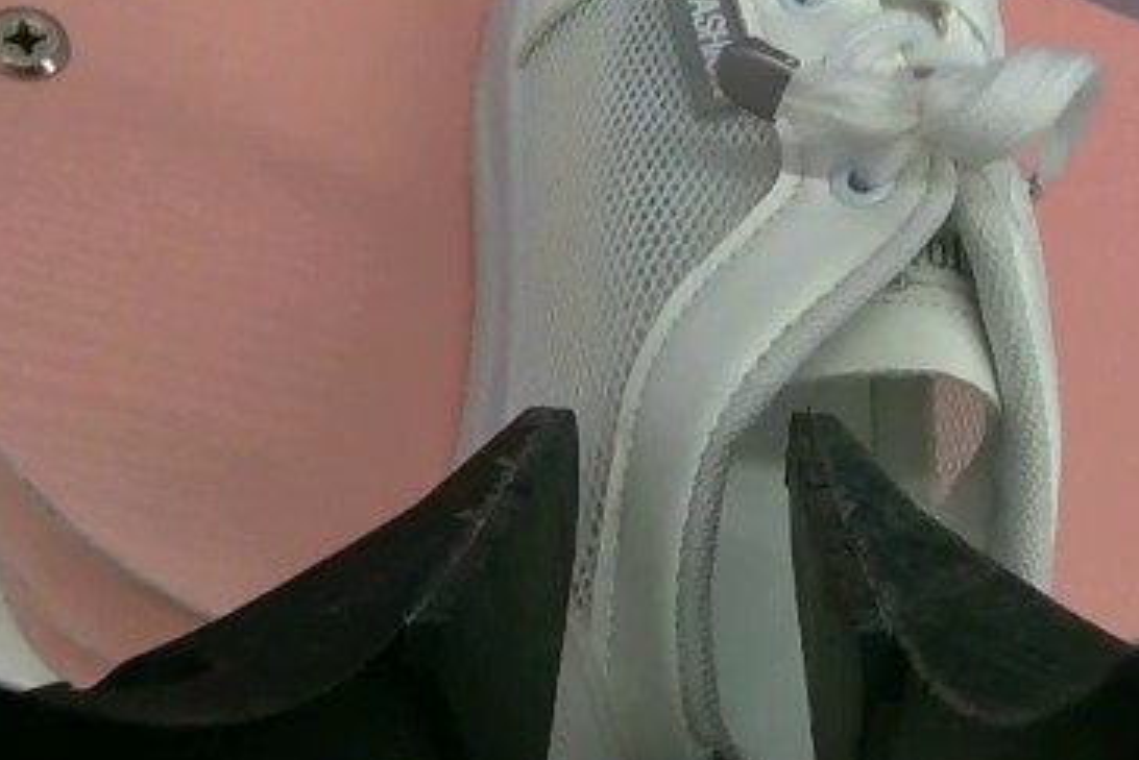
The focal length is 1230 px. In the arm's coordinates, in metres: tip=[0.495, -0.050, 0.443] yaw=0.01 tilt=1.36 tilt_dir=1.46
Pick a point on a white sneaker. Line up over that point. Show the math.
White sneaker: pixel (758, 117)
Going straight down, the gripper lands at: (680, 432)
Offset right in the picture ~ 0.010 m
Offset up in the picture ~ 0.046 m
Picture right, in the arm's axes = (cos(yaw), sin(yaw)) = (cos(0.01), sin(0.01)) = (1.000, 0.010)
Picture up, in the arm's axes = (-sin(yaw), cos(yaw)) = (-0.010, 1.000)
Move = offset right * picture right + offset up * picture up = 0.010 * (1.000, 0.010) + 0.046 * (-0.010, 1.000) = (0.010, 0.046) m
Goal = tip + move = (0.495, -0.050) + (0.010, 0.046) = (0.505, -0.004) m
Distance to move = sqrt(0.010**2 + 0.046**2) = 0.047 m
Lined up already (within 0.02 m)? 0.047 >= 0.02, so no
